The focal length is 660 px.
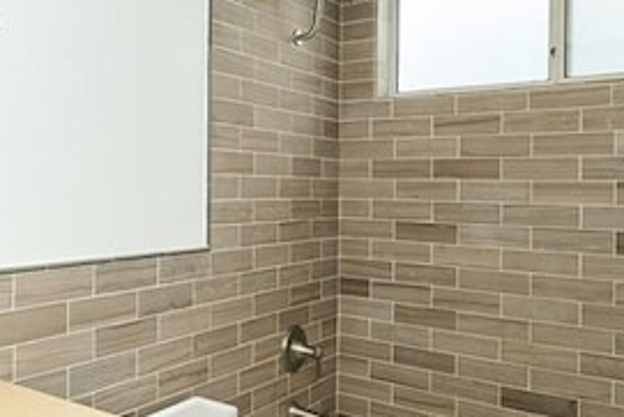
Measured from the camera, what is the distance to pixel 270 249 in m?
2.32

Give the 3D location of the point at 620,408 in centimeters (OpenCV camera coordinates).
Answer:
(94, 63, 237)

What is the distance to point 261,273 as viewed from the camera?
227 centimetres

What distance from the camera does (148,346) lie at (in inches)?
70.0

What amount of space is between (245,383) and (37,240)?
0.99 metres

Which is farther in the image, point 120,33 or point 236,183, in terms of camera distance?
point 236,183

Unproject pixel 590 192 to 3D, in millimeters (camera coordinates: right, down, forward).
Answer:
(868, -59, 2370)

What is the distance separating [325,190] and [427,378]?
797 millimetres

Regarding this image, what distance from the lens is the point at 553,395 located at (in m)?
2.45

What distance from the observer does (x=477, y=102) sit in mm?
2524

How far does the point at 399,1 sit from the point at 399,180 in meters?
0.75

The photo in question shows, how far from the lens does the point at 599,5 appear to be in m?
2.44

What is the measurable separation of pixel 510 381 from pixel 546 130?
0.87 metres

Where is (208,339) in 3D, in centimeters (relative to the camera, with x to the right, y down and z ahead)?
(-33, 40, 201)

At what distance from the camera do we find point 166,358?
1.85 meters

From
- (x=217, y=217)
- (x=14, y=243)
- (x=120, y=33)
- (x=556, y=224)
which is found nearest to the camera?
(x=14, y=243)

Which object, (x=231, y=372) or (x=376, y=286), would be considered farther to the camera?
(x=376, y=286)

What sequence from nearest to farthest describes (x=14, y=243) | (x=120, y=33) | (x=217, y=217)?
(x=14, y=243) → (x=120, y=33) → (x=217, y=217)

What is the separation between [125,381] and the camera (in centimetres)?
170

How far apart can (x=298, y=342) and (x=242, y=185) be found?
659mm

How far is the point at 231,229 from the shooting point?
6.92 ft

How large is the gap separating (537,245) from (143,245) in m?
1.39

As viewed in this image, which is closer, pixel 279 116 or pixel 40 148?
pixel 40 148
